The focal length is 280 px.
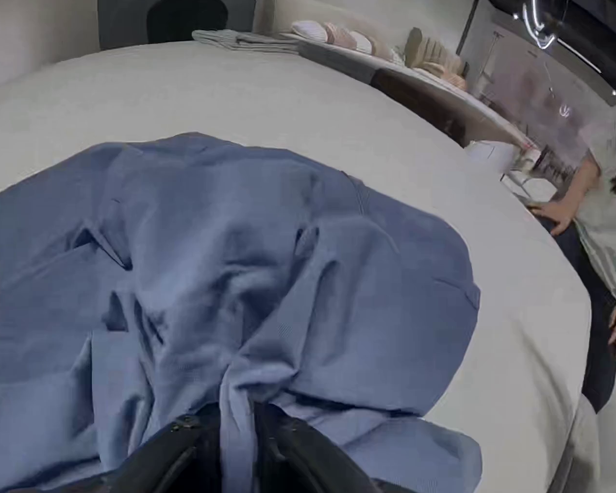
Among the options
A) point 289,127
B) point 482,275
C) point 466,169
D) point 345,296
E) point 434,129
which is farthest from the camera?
point 434,129

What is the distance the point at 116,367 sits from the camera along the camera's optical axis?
94 mm

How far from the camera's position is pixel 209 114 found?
30.8 centimetres

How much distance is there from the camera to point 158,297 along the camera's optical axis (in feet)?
0.359

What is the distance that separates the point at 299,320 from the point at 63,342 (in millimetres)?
123

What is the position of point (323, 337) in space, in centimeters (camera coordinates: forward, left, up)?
(12.8, -0.8, -4.3)

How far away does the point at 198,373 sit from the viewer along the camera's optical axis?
0.320ft

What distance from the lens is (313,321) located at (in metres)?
0.129

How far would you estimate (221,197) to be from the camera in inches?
6.10

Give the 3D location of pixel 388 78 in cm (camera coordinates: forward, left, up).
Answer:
(155.9, -55.5, 107.4)

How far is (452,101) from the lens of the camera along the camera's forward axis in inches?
61.08

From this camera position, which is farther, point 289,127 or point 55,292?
point 289,127

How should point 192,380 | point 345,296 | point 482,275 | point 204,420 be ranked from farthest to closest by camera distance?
point 482,275, point 345,296, point 192,380, point 204,420

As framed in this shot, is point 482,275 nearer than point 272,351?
No

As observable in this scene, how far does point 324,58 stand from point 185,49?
5.242ft

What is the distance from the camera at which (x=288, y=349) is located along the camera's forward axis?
112mm

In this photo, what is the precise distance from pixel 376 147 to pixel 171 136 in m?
0.259

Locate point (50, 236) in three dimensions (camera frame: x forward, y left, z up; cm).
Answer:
(12.8, 16.7, 1.5)

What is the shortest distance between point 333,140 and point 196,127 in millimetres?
164

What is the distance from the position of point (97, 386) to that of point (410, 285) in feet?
0.622

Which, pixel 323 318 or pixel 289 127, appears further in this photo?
pixel 289 127

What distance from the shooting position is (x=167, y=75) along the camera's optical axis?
0.426 meters

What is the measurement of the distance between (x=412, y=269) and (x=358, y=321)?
7.2cm
